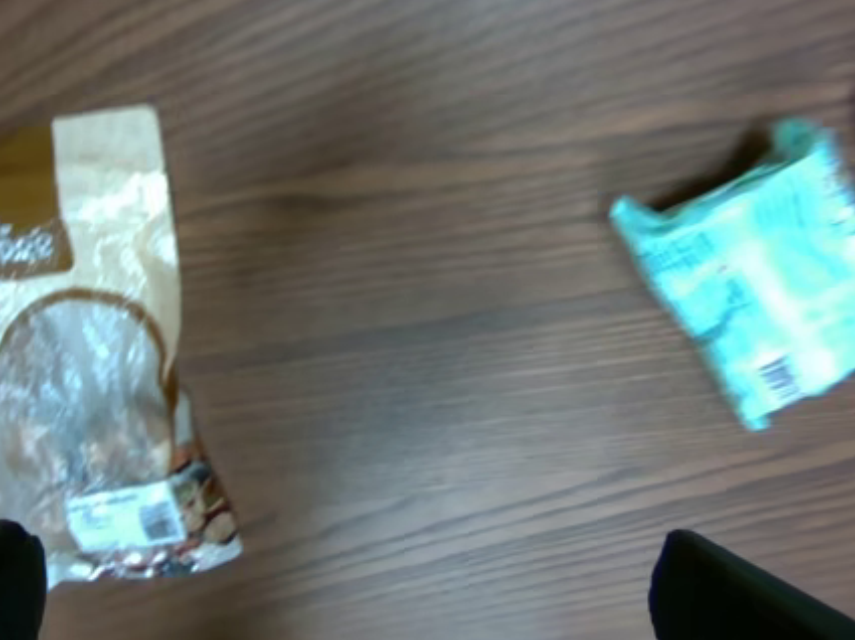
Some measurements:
Say how far the tool tip is from the barcode located at (775, 371). Roughly is fine.
Answer: about 24cm
does the packet located at (11, 230) fall within 30cm of gripper tips
Answer: yes
